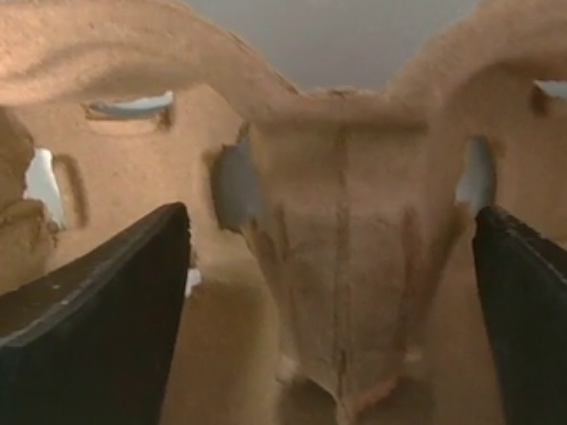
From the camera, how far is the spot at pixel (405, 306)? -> 12.2 cm
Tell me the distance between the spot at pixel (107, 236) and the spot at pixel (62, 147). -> 2.5 cm
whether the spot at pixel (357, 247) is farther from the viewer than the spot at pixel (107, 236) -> no
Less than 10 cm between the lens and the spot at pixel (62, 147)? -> no
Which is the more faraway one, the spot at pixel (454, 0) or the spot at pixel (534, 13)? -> the spot at pixel (454, 0)
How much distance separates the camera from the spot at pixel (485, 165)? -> 15.4 cm
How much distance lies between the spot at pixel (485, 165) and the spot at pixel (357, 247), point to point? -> 5.5 cm
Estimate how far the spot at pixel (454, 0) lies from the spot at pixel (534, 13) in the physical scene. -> 4.6 cm
